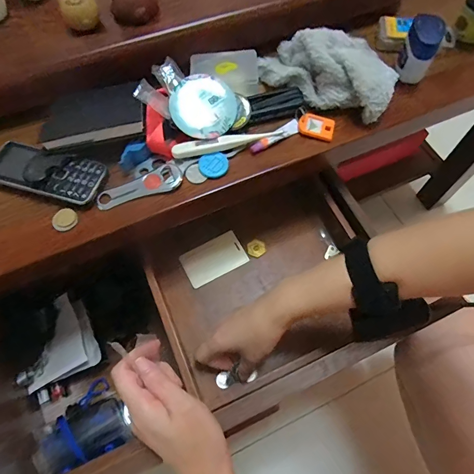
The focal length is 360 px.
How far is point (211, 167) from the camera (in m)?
0.38
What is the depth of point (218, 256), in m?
0.49
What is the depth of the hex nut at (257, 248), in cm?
50.8
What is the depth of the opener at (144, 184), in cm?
37.1
